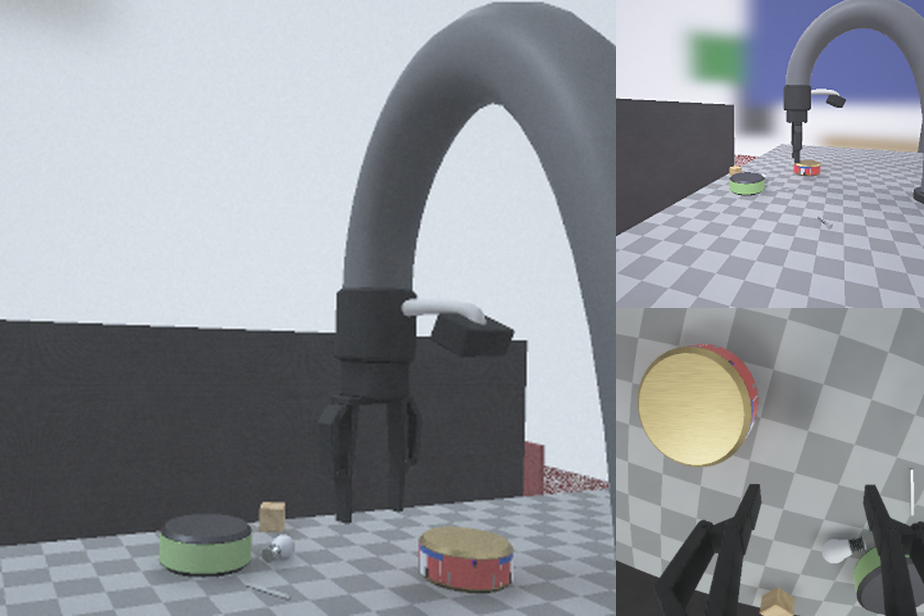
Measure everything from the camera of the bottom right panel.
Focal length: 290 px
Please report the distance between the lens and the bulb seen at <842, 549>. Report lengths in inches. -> 9.6 inches
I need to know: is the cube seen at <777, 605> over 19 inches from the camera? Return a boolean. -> false
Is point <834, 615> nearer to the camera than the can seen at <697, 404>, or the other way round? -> the can seen at <697, 404>
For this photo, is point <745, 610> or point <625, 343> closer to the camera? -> point <625, 343>
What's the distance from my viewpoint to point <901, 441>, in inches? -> 8.4 inches
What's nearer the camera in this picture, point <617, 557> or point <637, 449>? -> point <637, 449>
